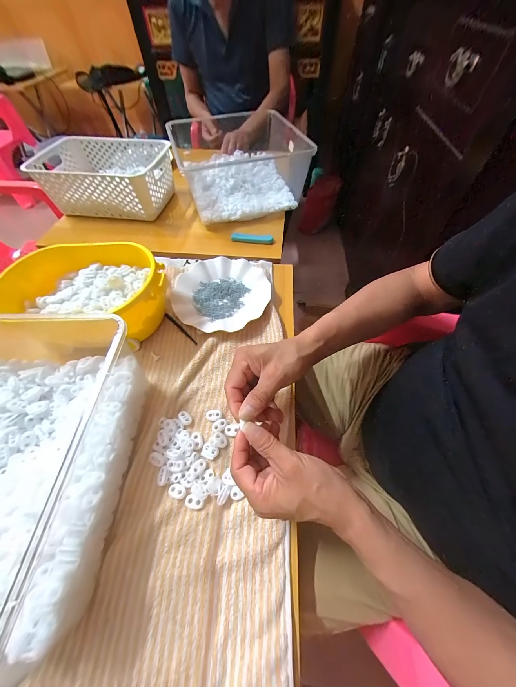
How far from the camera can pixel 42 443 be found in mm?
305

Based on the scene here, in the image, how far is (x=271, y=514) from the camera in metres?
0.224

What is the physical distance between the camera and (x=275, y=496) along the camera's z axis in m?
0.226

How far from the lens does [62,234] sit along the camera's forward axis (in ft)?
1.996

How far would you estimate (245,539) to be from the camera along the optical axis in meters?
0.273

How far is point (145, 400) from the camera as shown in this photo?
344 millimetres

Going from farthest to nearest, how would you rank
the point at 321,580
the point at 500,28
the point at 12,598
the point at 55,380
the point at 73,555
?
the point at 500,28 > the point at 55,380 > the point at 321,580 > the point at 73,555 > the point at 12,598

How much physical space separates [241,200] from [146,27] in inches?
49.51

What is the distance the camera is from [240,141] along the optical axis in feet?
2.840

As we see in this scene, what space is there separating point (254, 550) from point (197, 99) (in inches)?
56.98

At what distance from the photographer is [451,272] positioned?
343 millimetres

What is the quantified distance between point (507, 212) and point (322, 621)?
523mm

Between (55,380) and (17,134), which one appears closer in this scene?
(55,380)

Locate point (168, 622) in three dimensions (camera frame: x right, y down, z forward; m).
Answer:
(-0.090, 0.280, 0.240)

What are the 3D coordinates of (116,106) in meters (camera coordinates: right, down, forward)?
(-0.934, -1.566, 1.583)

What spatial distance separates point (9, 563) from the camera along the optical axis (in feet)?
0.697

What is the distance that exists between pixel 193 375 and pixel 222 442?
0.112 m

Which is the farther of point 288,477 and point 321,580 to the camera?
point 321,580

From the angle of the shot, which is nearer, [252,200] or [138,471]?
[138,471]

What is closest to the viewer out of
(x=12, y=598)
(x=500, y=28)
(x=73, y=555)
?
(x=12, y=598)

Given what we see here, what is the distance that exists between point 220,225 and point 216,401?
0.451 meters

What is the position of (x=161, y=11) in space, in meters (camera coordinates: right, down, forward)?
(-0.410, -1.415, 1.021)

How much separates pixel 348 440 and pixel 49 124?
284.0 cm
